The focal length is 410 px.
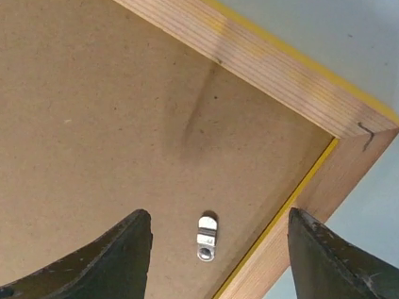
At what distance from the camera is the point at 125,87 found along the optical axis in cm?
16.4

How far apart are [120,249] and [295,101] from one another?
3.26 inches

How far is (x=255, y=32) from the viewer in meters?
0.142

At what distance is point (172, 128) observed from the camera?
0.545 feet

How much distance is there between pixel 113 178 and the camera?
0.588 ft

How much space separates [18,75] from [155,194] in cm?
7.4

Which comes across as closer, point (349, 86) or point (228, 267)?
point (349, 86)

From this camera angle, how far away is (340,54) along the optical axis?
14.4 cm

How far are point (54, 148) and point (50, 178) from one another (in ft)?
0.049

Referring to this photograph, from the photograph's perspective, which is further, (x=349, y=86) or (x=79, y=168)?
(x=79, y=168)

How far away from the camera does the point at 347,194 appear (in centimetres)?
15.7

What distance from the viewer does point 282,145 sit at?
0.160m

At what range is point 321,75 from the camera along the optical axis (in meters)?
0.138

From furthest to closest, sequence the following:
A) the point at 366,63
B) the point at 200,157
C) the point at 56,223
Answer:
the point at 56,223 > the point at 200,157 > the point at 366,63

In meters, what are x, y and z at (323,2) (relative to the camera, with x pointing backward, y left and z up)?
(-0.140, -0.043, 0.051)

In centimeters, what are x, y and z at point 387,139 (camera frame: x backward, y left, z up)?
(-14.2, -6.7, 0.4)

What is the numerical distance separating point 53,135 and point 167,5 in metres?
0.076

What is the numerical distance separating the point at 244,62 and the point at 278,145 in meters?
0.036

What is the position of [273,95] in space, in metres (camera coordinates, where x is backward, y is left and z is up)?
(-0.151, -0.027, 0.020)

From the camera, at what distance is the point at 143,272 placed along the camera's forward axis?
133 mm

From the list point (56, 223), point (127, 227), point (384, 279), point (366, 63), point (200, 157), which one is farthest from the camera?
point (56, 223)
